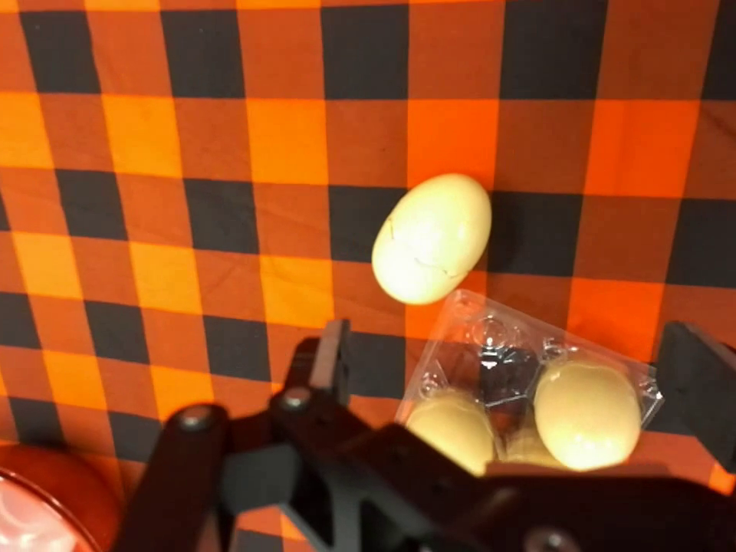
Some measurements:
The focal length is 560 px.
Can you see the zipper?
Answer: No.
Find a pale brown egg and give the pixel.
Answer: x=431, y=239
